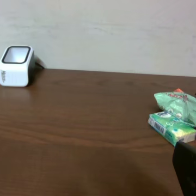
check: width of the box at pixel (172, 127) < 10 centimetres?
Yep
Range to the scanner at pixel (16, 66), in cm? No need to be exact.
48 centimetres
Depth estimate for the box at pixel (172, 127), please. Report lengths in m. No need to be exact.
0.33 metres
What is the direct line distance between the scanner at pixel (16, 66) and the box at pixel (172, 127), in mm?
404 millimetres
